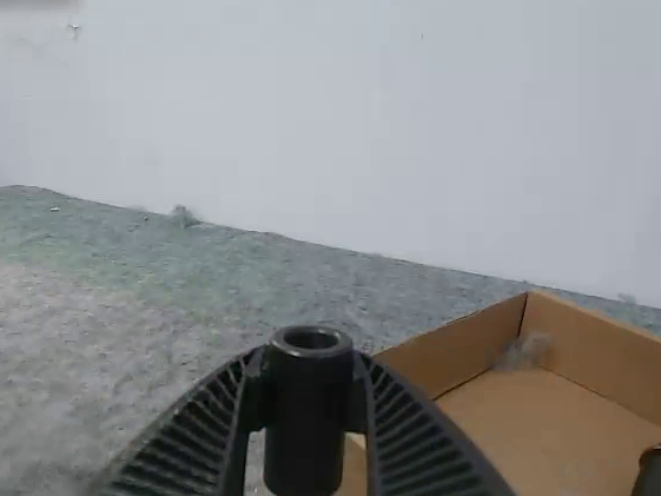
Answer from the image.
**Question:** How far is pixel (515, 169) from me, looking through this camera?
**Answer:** Around 42 centimeters.

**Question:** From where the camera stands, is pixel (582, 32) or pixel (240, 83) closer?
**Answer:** Pixel (582, 32).

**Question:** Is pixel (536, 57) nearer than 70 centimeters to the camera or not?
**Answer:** Yes.

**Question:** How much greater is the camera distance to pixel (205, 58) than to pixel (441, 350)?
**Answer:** Around 25 centimeters.

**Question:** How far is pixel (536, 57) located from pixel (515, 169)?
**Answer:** Around 8 centimeters.

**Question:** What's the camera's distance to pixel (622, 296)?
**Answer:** Around 41 centimeters.

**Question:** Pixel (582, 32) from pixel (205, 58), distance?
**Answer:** Around 34 centimeters.

